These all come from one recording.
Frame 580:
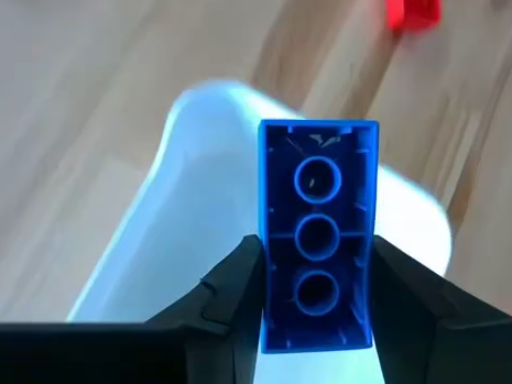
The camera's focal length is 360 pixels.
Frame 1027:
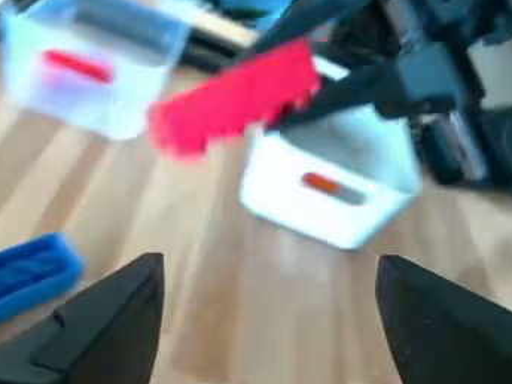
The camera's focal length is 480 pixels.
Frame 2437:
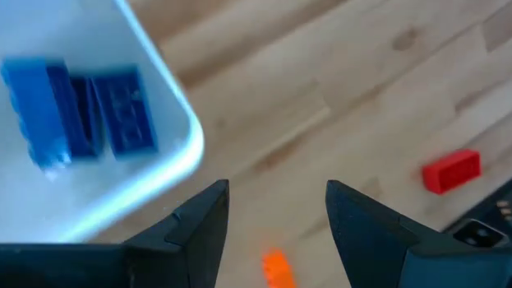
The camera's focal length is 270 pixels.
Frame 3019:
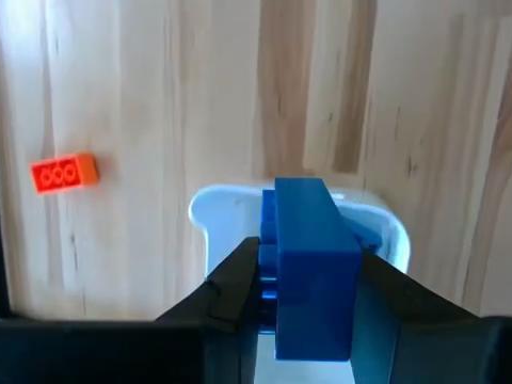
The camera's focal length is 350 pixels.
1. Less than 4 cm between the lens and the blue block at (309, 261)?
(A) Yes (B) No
B
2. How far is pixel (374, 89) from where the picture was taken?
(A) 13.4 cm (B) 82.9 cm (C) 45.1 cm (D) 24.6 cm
D
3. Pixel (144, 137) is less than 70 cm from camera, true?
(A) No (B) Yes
B
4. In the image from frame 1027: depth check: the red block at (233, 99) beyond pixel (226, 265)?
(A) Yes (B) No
B
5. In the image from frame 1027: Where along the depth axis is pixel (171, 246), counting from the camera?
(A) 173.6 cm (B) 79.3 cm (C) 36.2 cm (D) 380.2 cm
C
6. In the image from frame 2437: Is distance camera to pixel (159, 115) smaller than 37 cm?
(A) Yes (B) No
A
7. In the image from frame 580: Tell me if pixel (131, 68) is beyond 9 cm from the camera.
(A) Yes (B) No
A
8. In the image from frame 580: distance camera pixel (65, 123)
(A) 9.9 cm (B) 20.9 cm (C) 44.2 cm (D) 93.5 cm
B
